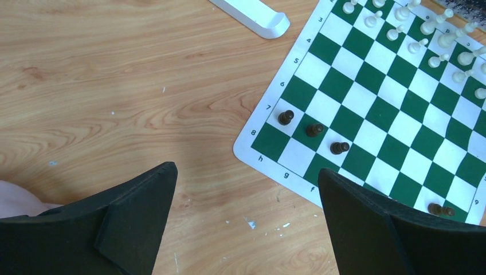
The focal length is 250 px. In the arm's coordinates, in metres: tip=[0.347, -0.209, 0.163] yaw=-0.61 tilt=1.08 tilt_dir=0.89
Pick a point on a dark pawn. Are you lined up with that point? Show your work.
Dark pawn: at (340, 147)
Going straight down, the gripper lands at: (231, 180)
Gap right in the picture ≈ 0.126 m
Gap up in the picture ≈ 0.041 m
Picture right, in the arm's axes = (cos(yaw), sin(yaw)) = (cos(-0.61), sin(-0.61)) = (0.820, -0.573)
Picture up, in the arm's axes = (-sin(yaw), cos(yaw)) = (0.573, 0.820)
Move = gap right · picture right + gap up · picture up = 0.126 · (0.820, -0.573) + 0.041 · (0.573, 0.820) = (0.127, -0.039) m
New position = tip + move = (0.347, -0.209) + (0.127, -0.039) = (0.474, -0.248) m
Distance to move = √(0.127² + (-0.039)²) = 0.133 m
Lined up (within 0.02 m)? 0.133 ≥ 0.02, so no
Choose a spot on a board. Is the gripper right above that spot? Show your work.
Board: at (353, 84)
Going straight down, the gripper lands at: (231, 180)
Gap right in the picture ≈ 0.159 m
Gap up in the picture ≈ 0.131 m
Picture right, in the arm's axes = (cos(yaw), sin(yaw)) = (cos(-0.61), sin(-0.61)) = (0.820, -0.573)
Picture up, in the arm's axes = (-sin(yaw), cos(yaw)) = (0.573, 0.820)
Move = gap right · picture right + gap up · picture up = 0.159 · (0.820, -0.573) + 0.131 · (0.573, 0.820) = (0.205, 0.016) m
New position = tip + move = (0.347, -0.209) + (0.205, 0.016) = (0.552, -0.193) m
Distance to move = √(0.205² + 0.016²) = 0.206 m
Lined up (within 0.02 m)? 0.206 ≥ 0.02, so no
